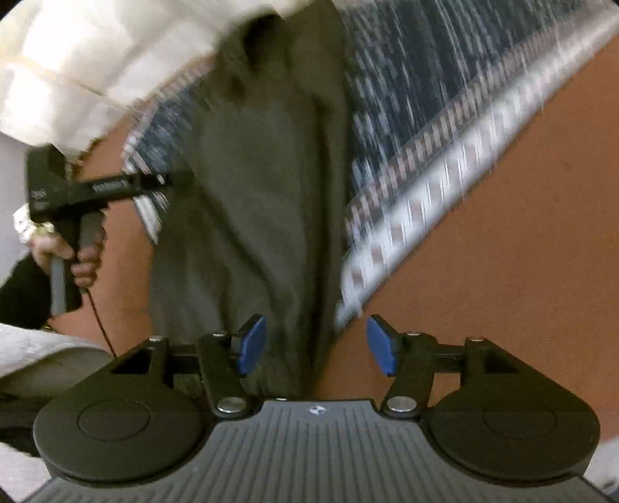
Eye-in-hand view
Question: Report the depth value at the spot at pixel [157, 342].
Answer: 8.5cm

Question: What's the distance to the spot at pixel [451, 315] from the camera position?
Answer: 17.3cm

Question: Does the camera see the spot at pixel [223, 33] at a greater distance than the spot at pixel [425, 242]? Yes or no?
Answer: Yes

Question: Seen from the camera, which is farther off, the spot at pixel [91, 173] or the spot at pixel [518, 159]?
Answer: The spot at pixel [91, 173]

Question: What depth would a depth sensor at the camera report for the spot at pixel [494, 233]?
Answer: 17.0cm

